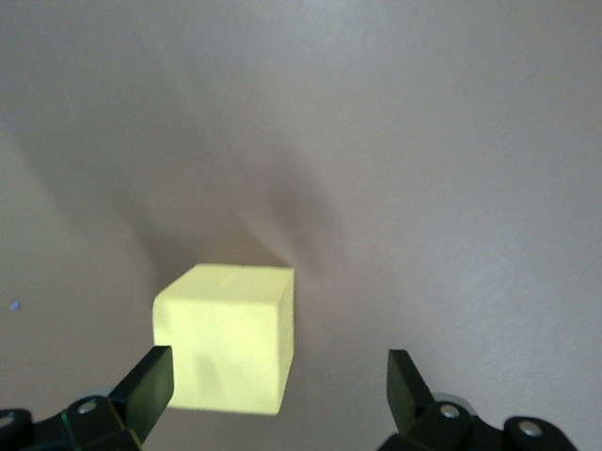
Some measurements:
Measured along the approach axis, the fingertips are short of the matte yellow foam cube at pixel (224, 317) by 0.5 inches.
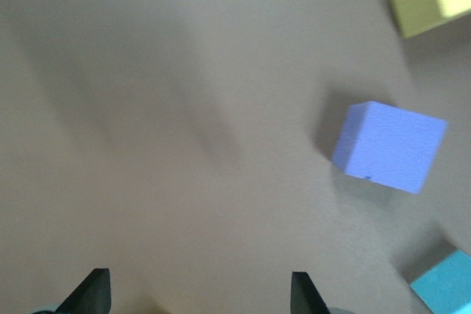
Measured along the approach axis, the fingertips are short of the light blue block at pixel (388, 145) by 3.1 inches.
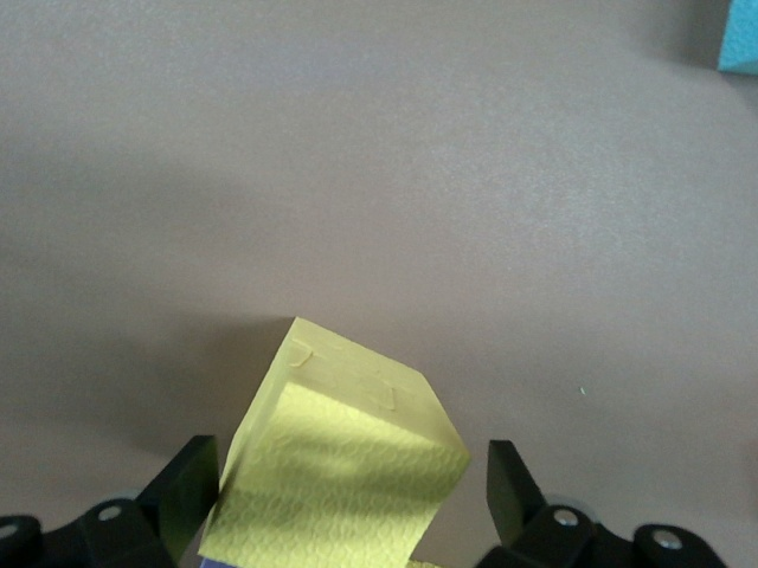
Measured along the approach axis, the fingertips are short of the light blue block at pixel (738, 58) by 0.9 inches.
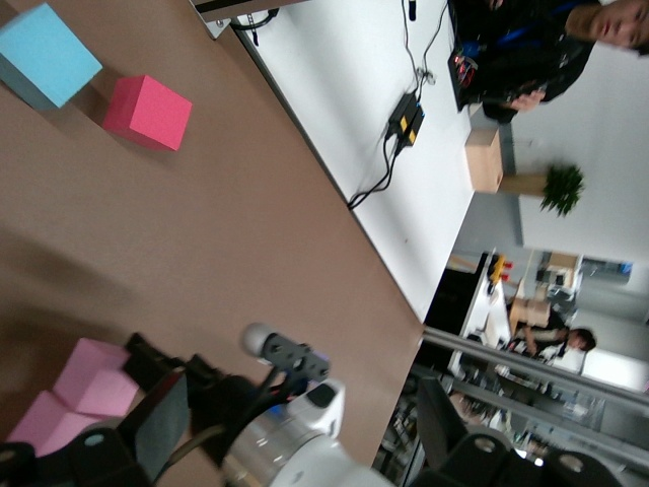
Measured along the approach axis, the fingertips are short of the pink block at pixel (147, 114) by 10.5 inches.
